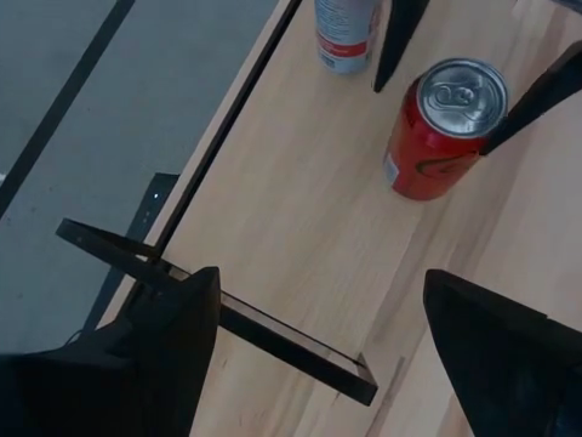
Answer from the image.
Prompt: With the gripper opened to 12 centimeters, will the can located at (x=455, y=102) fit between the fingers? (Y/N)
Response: Y

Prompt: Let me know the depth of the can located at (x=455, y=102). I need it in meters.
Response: 0.229

